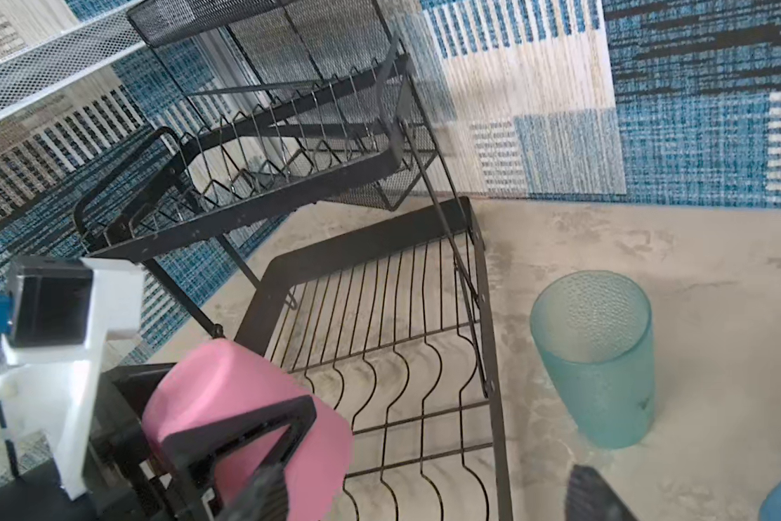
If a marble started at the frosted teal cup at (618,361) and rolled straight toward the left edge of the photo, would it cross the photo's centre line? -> yes
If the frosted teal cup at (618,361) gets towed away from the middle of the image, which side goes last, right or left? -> left
